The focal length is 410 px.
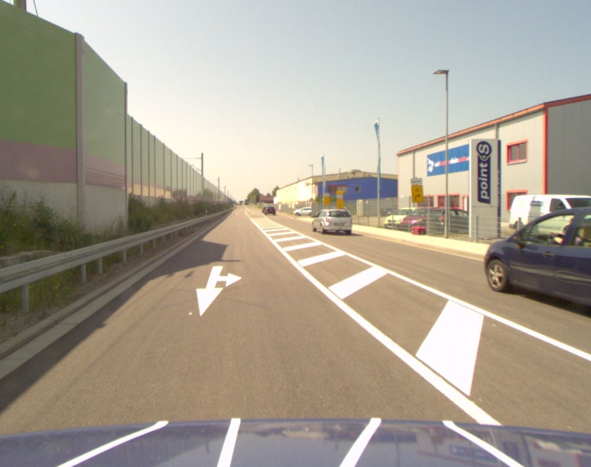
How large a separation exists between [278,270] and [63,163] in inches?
273

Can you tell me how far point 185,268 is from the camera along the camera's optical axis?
11105mm

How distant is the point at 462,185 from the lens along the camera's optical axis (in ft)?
117

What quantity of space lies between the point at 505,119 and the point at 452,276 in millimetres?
23300

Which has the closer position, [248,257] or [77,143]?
[77,143]

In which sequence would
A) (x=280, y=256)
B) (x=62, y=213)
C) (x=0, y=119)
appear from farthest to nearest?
(x=280, y=256)
(x=62, y=213)
(x=0, y=119)

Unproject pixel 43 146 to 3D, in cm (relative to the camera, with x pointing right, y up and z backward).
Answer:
(-701, 242, -1048)

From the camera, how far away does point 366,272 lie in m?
10.7

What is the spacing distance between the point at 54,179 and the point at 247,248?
7.49 meters

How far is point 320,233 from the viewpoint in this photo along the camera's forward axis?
25.6m

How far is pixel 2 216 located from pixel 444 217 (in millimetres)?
17671

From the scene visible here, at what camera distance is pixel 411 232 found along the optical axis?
24.9 m

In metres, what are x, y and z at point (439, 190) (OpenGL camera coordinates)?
(12.57, 4.00, -39.53)

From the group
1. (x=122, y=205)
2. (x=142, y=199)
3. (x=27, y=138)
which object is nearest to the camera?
(x=27, y=138)

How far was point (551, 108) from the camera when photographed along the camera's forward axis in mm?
26211

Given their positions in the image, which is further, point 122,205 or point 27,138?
point 122,205

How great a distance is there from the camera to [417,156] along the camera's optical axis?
44.0m

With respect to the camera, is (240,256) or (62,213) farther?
(240,256)

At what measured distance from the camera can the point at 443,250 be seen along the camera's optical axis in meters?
16.3

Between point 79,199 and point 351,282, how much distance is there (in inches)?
329

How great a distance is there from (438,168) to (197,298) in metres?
35.7

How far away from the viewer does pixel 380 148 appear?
3123 cm

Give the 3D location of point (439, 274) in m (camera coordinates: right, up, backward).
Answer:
(3.42, -0.99, -10.88)
